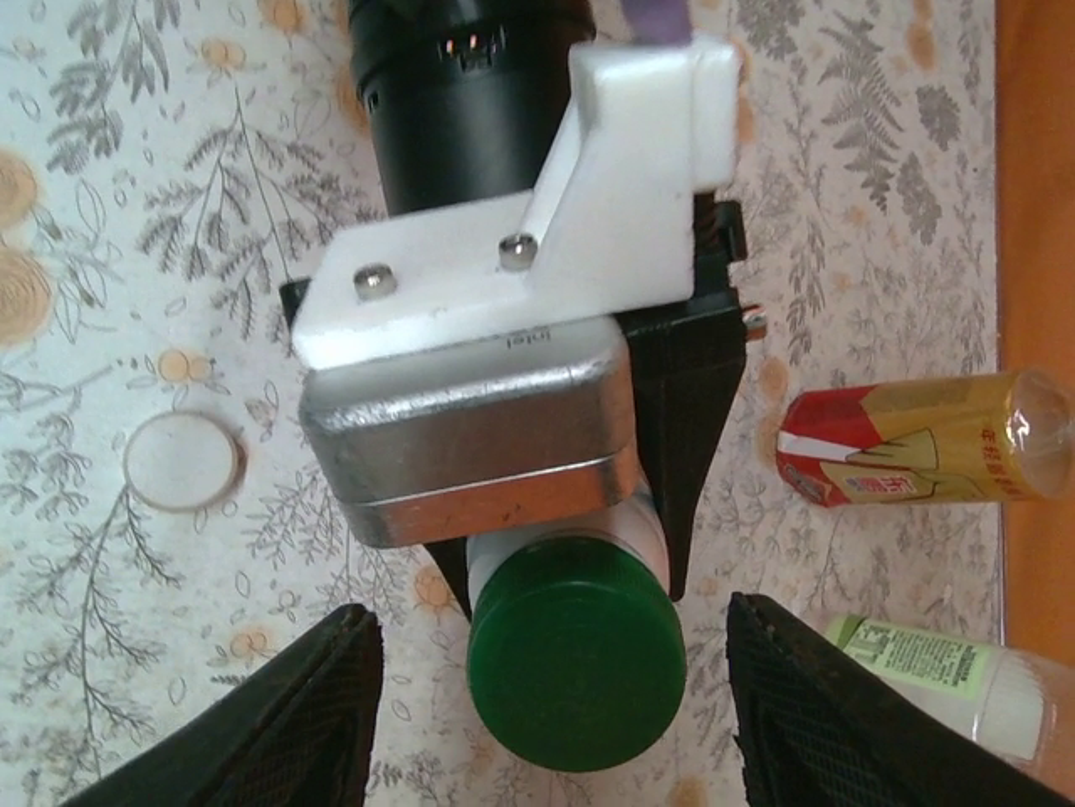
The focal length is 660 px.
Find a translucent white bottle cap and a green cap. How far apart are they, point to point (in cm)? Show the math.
Translucent white bottle cap: pixel (180, 461), depth ≈ 25.1 cm
Green cap: pixel (576, 656), depth ≈ 11.3 cm
Difference in the image plane ≈ 14.7 cm
Depth difference = 25.1 - 11.3 = 13.8 cm
Straight-line distance = √(difference in the image plane² + depth difference²) = √(14.7² + 13.8²) = 20.2 cm
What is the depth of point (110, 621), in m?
0.244
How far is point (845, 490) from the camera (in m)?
0.386
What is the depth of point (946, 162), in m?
0.548
